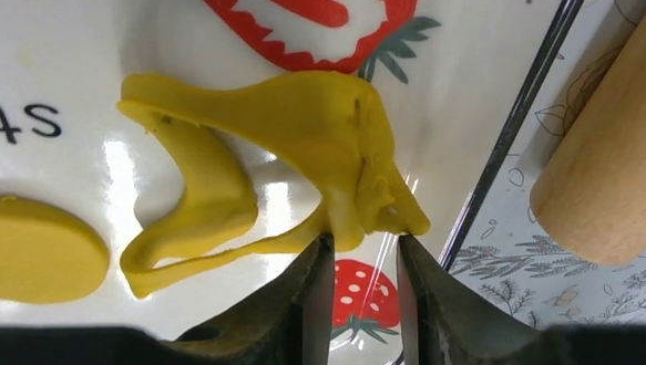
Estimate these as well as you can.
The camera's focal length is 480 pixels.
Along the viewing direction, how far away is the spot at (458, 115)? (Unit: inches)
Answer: approx. 5.5 inches
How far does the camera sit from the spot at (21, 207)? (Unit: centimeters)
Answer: approx. 15.2 centimeters
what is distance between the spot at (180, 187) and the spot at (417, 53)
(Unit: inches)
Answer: approx. 3.3 inches
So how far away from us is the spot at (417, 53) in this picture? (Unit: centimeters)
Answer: approx. 12.6 centimeters
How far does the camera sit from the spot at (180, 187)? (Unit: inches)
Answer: approx. 6.1 inches
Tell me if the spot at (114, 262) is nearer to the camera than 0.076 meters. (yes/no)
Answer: no
